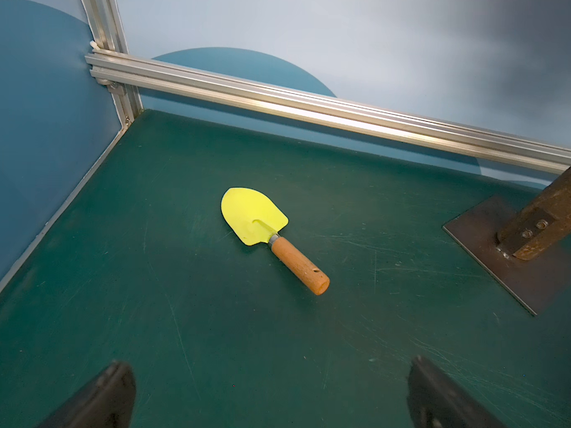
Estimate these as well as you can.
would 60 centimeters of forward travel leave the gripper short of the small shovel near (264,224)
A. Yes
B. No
B
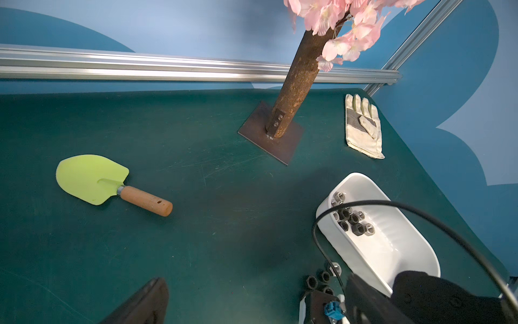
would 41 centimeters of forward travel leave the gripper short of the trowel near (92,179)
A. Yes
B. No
B
